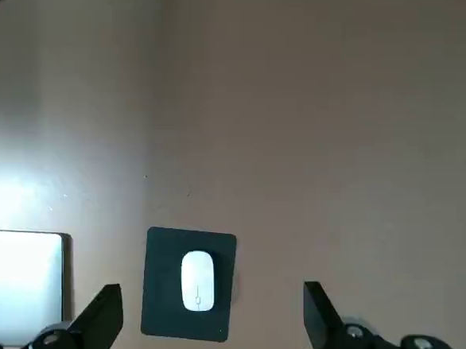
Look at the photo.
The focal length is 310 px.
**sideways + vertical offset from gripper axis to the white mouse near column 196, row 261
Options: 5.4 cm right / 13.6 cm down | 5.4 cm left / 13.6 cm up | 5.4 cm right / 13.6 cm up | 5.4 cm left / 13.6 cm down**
5.4 cm left / 13.6 cm down

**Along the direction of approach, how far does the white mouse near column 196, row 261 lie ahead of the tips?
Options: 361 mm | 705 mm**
361 mm

